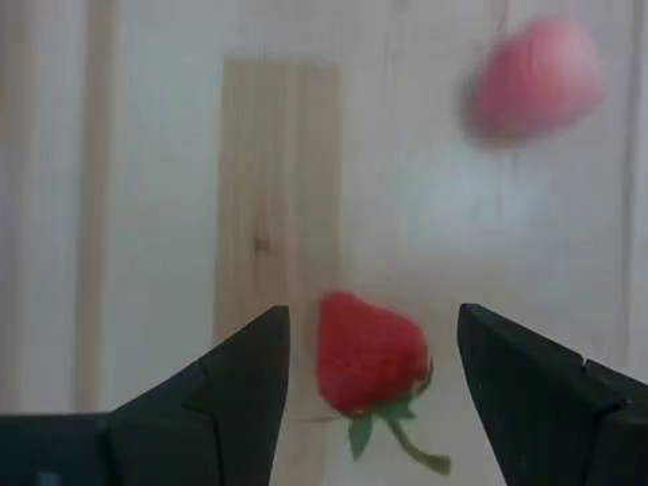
how far away is the spot at pixel 594,289 from the camera in this shot
[1] 71 millimetres
[2] 140 millimetres
Answer:
[2]
farther from camera: the spot at pixel 632,374 or the spot at pixel 575,41?
[1] the spot at pixel 575,41
[2] the spot at pixel 632,374
Answer:
[2]
the depth at the spot at pixel 421,186?
[1] 139 millimetres
[2] 31 millimetres
[3] 66 millimetres
Answer:
[1]
Judge whether the spot at pixel 585,397 lies more than 100 millimetres away from the camera.
[1] Yes
[2] No
Answer:
[2]
How distant is the spot at pixel 421,186 from the spot at pixel 632,374?
[1] 93 millimetres
[2] 175 millimetres
[3] 620 millimetres
[4] 330 millimetres
Answer:
[1]
